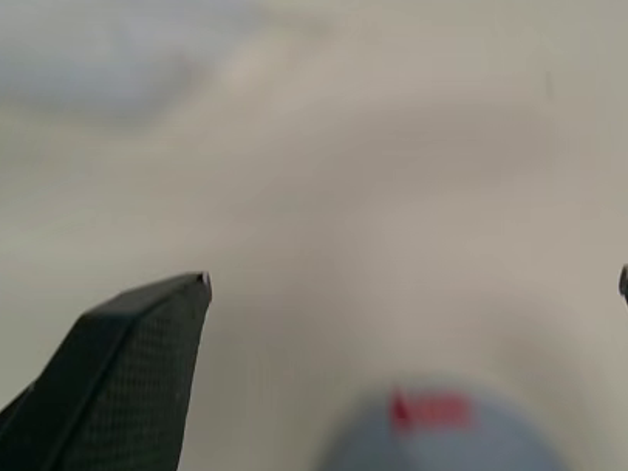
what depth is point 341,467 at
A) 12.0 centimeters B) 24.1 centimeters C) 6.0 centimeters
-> A)
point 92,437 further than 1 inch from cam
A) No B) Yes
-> B)
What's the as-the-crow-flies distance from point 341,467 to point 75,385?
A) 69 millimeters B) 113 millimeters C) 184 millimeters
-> A)
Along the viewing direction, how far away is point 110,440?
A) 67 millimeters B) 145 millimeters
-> A)
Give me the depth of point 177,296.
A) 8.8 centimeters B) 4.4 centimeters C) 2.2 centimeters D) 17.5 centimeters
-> A)
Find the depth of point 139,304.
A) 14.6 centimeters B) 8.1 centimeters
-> B)
